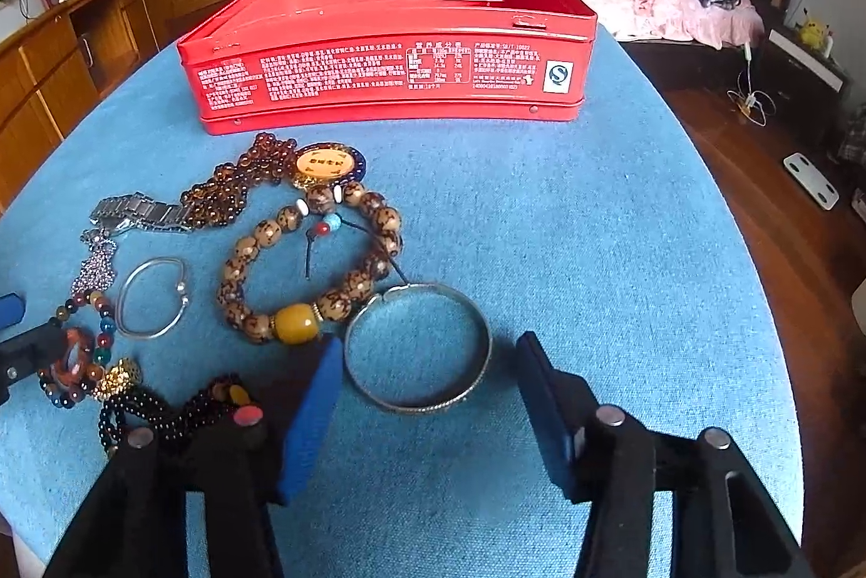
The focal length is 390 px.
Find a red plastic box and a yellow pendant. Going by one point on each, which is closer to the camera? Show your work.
Red plastic box: at (419, 34), depth ≈ 17.4 cm
Yellow pendant: at (297, 325), depth ≈ 12.3 cm
Comparison: 12.3 < 17.4
Closer to the camera: yellow pendant
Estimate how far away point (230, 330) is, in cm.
13.2
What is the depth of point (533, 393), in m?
0.092
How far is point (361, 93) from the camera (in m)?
0.201
